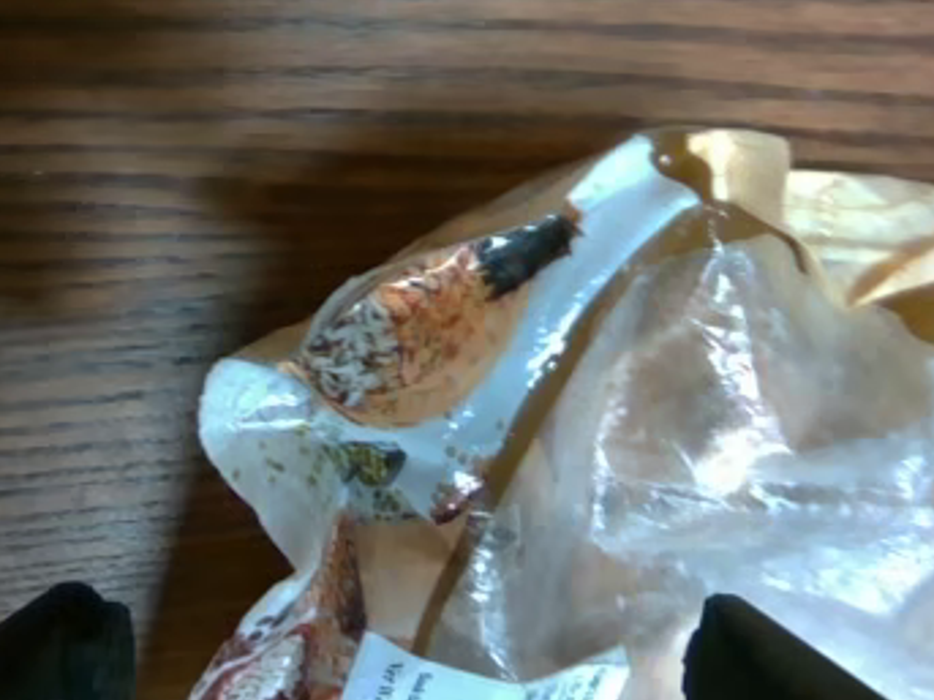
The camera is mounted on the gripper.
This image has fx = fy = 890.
the packet at x=733, y=374 alignment move from the tool axis (inches): right 2 / up 1
